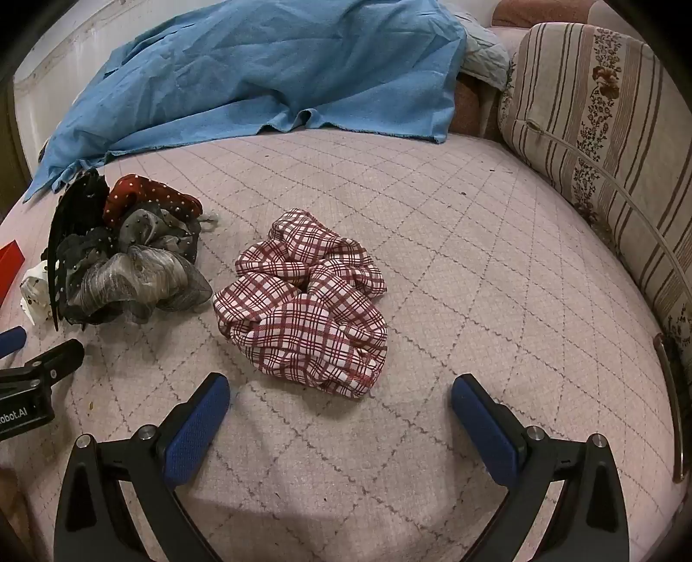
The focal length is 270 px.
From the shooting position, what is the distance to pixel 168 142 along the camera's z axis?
1.035 feet

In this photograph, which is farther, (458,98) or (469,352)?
(458,98)

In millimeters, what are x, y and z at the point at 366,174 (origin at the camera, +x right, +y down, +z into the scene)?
(23, -119, 234)

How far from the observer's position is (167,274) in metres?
0.103

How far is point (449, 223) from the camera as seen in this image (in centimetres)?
18.9

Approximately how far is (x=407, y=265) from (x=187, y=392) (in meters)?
0.139

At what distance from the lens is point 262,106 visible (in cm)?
34.0

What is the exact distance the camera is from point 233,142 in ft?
0.975

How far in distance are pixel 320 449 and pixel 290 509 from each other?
0.028 m

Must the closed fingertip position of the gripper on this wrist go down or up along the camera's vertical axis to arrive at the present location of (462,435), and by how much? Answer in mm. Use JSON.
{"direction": "down", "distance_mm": 22}

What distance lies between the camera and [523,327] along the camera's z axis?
129mm

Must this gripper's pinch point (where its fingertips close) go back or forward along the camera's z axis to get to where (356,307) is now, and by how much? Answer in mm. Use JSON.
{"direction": "back", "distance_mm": 25}

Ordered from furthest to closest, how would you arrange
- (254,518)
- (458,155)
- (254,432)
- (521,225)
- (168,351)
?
(458,155) → (521,225) → (168,351) → (254,432) → (254,518)

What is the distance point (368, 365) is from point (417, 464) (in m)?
0.047

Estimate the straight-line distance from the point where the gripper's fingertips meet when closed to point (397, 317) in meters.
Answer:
0.038

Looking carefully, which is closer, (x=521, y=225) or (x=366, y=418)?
(x=366, y=418)

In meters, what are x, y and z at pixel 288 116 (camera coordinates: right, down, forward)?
(-0.085, -0.291, 0.345)

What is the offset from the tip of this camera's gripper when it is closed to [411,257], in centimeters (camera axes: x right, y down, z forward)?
(4.2, -6.2, 3.2)

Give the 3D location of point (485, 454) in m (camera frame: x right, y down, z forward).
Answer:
(0.050, 0.054, 0.070)

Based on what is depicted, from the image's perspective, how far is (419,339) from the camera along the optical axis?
125 millimetres

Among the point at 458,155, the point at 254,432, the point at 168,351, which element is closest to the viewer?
the point at 254,432

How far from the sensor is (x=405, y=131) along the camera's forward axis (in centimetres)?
33.8

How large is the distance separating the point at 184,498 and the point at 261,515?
3.4 centimetres

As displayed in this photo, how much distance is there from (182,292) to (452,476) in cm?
15.0

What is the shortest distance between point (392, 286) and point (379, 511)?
11.2 cm

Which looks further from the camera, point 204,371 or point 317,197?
point 317,197

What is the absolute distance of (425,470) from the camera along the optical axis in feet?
0.277
